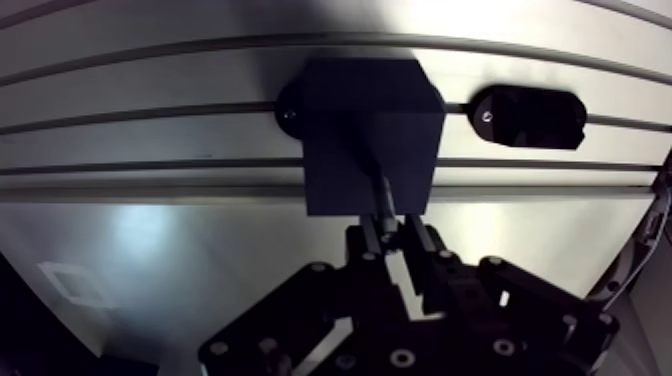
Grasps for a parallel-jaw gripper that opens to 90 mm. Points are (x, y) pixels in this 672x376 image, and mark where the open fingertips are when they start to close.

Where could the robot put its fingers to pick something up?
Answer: [[515, 149], [536, 75]]

